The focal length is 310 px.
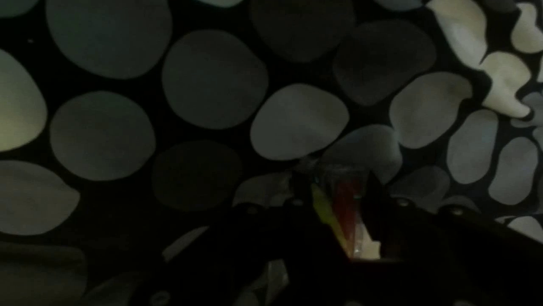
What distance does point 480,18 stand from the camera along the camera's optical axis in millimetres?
151

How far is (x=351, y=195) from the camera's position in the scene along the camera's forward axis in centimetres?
15.4

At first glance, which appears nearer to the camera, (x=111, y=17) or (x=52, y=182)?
(x=111, y=17)

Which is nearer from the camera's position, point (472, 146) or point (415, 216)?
point (415, 216)

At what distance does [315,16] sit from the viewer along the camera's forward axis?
12.5 cm

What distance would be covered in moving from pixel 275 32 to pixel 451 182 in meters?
0.136

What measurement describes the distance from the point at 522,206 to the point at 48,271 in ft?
0.906

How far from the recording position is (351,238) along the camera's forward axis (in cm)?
15.2

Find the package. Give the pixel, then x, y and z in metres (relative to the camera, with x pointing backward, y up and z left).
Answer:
[349, 203], at (-0.153, -0.024, -0.037)

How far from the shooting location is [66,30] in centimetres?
11.4

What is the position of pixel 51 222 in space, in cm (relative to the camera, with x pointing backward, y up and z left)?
(-14.2, -3.1, 10.1)

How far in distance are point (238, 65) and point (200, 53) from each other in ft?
0.051

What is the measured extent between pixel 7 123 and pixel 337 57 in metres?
0.134

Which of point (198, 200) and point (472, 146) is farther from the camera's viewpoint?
point (472, 146)

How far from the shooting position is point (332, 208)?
0.157 metres

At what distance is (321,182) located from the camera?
6.32 inches

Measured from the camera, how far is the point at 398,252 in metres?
0.107

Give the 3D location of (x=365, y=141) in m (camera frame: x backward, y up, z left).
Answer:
(-0.155, 0.006, -0.046)
